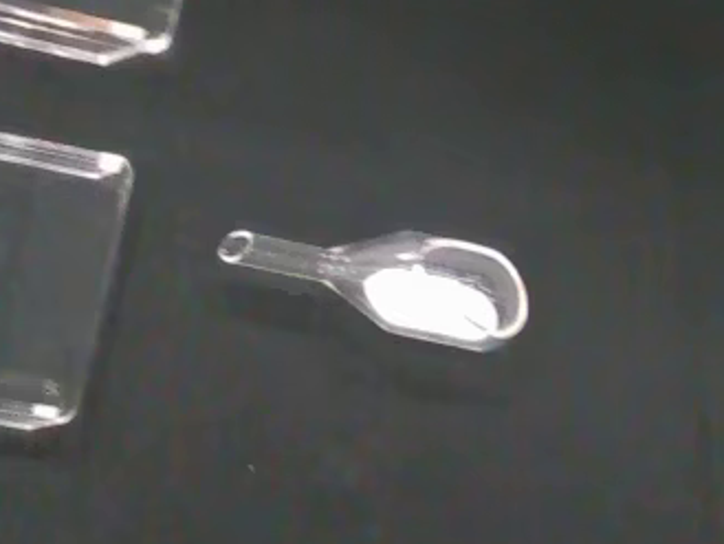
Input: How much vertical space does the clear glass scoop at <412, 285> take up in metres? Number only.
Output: 0.016
